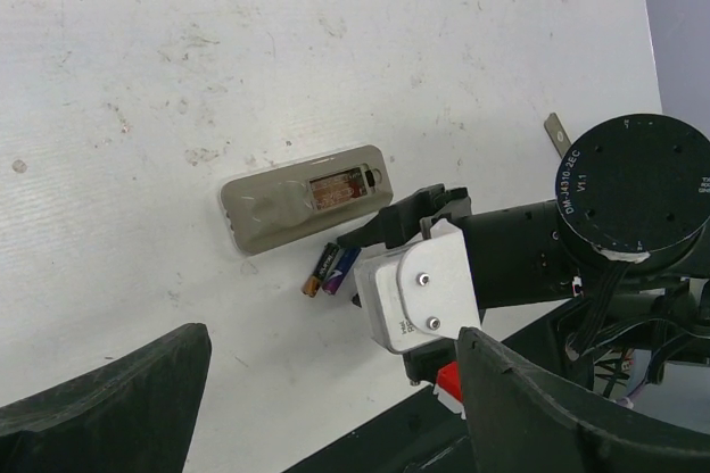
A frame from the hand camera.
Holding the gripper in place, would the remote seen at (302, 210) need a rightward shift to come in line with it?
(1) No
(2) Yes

(2)

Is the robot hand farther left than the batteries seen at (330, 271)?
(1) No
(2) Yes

(1)

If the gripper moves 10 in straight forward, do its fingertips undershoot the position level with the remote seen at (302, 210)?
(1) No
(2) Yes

(1)

